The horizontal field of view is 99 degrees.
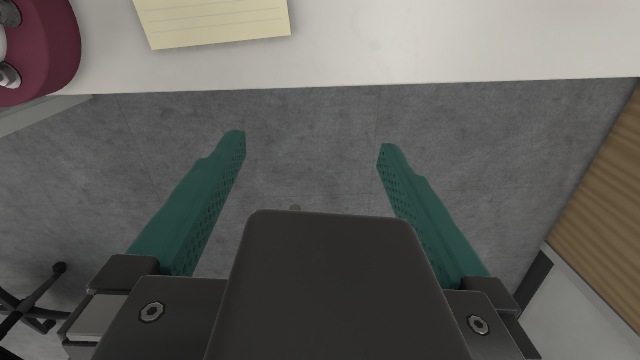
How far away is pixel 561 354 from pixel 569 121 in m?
1.25

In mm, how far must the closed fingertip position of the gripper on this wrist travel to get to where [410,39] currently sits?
214

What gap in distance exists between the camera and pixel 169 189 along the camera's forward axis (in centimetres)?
126.4

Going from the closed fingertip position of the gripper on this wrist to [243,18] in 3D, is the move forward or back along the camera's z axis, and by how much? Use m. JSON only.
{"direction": "forward", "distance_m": 0.108}

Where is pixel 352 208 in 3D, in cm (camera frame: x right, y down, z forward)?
(16.2, 14.2, 136.0)

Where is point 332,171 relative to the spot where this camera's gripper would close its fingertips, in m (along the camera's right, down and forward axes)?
(0.061, -0.020, 1.072)

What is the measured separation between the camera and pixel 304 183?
1270mm

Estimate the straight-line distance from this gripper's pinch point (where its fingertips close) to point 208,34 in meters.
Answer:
0.21

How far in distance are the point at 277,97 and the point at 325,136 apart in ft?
0.82

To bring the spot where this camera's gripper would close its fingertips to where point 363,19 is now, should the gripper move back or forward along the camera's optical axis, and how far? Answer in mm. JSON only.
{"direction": "forward", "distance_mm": 119}

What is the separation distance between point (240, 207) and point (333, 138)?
22.49 inches

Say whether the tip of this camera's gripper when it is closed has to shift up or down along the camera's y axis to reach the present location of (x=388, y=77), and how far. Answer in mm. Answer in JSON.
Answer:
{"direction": "up", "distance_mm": 101}

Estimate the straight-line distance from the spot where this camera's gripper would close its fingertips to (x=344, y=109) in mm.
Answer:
960

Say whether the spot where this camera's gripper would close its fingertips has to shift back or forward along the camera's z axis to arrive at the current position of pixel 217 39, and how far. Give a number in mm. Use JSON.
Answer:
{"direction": "forward", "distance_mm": 117}

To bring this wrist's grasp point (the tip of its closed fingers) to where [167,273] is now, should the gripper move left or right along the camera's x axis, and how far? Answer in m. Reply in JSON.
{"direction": "left", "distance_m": 0.039}

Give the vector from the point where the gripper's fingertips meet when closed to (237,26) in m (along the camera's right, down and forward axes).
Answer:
(-0.080, -0.138, 0.111)

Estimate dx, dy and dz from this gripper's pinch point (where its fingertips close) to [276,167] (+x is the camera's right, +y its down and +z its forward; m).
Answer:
(-0.190, -0.037, 1.052)

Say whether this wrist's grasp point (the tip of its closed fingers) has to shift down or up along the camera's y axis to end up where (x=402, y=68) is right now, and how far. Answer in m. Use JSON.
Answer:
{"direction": "up", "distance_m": 0.109}

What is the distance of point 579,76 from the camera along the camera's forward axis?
0.33 m

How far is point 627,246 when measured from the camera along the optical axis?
1.12 meters
